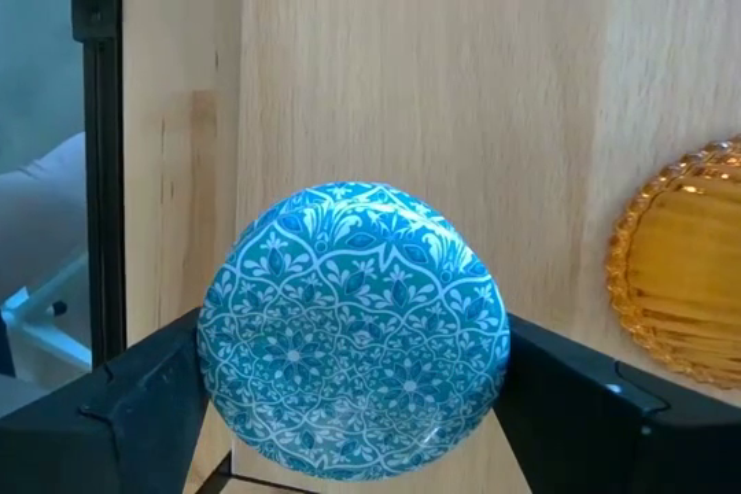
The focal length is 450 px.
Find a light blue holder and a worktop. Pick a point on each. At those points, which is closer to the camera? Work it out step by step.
Light blue holder: at (353, 330), depth ≈ 8.0 cm
Worktop: at (412, 110), depth ≈ 13.5 cm
Compare the depths: 8.0 < 13.5
Closer to the camera: light blue holder
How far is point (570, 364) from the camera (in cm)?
7.3
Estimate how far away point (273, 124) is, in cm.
14.7
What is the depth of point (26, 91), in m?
1.115
